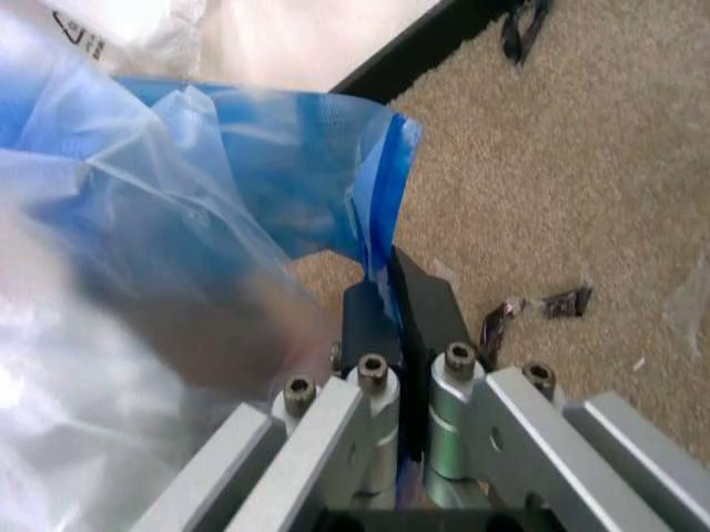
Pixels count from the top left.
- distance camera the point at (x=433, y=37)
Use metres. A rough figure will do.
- Its depth is about 0.38 m.
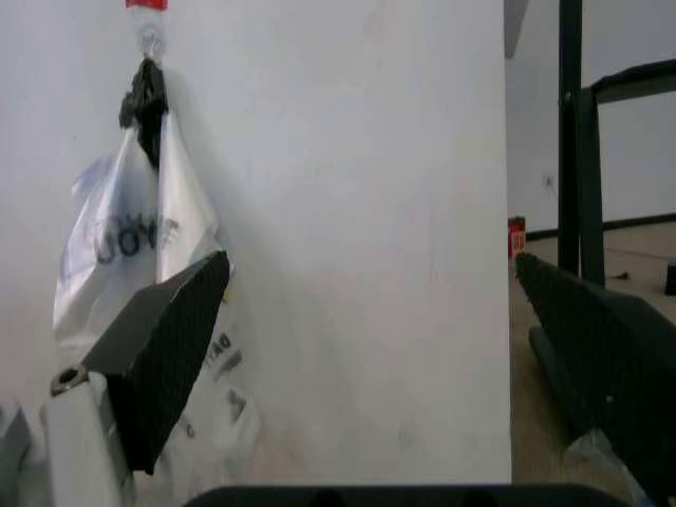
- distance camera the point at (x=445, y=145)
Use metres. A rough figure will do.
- Its depth is about 0.51 m.
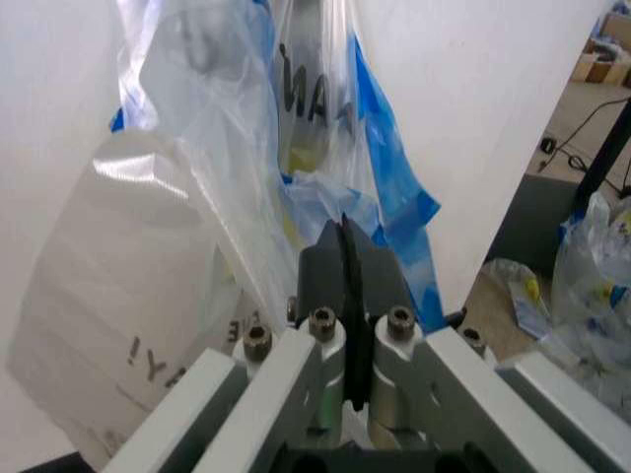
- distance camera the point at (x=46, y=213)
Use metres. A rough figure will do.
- Its depth is about 0.28 m.
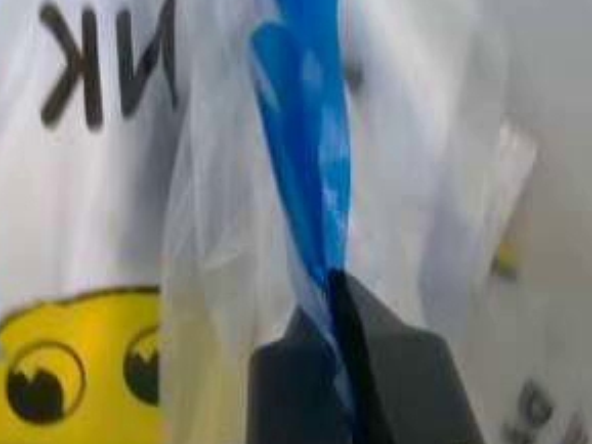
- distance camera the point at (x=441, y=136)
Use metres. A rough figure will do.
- Its depth is about 0.19 m.
